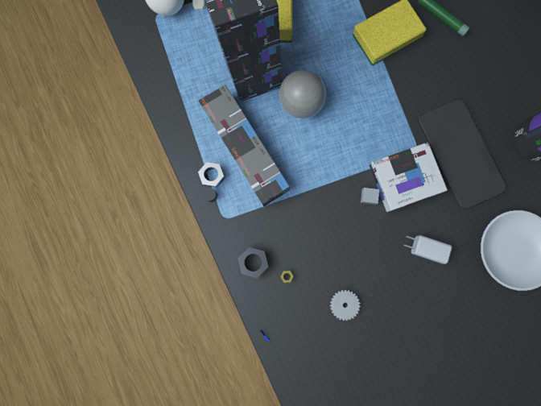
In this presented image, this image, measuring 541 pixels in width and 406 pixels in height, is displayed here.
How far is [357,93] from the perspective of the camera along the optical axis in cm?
60.3

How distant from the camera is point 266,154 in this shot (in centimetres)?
55.9

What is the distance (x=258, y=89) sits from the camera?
588 millimetres

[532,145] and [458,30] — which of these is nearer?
[532,145]

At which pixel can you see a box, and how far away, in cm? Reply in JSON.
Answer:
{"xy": [407, 176], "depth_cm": 55.7}

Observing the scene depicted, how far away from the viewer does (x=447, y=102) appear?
595mm

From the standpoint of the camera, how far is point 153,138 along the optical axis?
5.146 ft

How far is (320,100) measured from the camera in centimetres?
55.2

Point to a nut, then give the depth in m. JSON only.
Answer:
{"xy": [244, 266], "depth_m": 0.562}

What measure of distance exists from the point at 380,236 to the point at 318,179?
123mm

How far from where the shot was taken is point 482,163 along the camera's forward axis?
574 mm

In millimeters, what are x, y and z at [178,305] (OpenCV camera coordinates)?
(-334, 375, 1492)

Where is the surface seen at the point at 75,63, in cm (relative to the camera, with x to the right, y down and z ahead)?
(-75.8, -54.4, 161.8)

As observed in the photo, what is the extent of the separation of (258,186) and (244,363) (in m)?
1.09

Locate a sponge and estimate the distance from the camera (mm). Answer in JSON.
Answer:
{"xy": [389, 31], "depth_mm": 584}

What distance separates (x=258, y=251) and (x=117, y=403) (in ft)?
4.02

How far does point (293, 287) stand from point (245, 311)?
75 millimetres

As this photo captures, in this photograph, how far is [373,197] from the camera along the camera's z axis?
568mm
